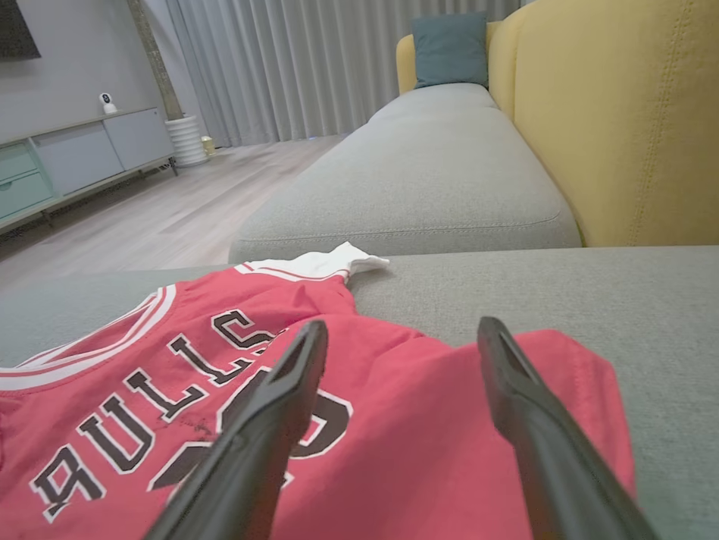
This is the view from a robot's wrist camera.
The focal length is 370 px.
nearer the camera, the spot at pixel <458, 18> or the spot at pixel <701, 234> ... The spot at pixel <701, 234>
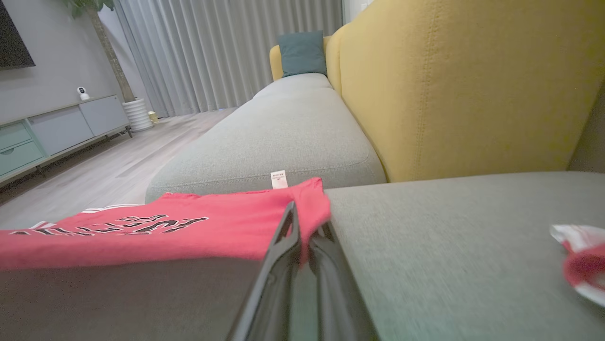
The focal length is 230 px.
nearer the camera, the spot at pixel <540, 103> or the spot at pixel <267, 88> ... The spot at pixel <540, 103>
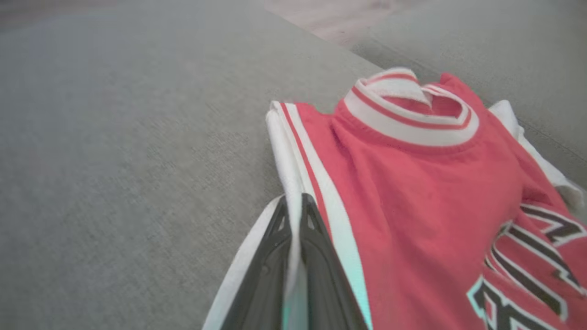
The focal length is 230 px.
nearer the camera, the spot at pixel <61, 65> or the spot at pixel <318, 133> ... The spot at pixel <318, 133>
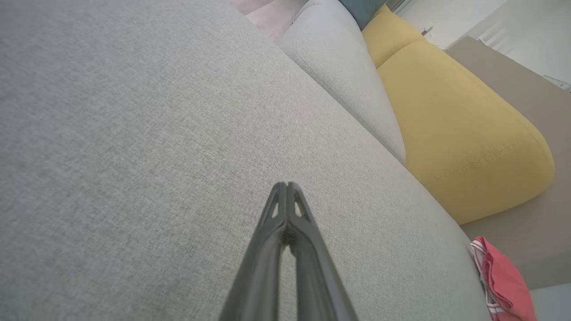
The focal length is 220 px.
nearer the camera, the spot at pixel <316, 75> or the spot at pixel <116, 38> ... The spot at pixel <116, 38>
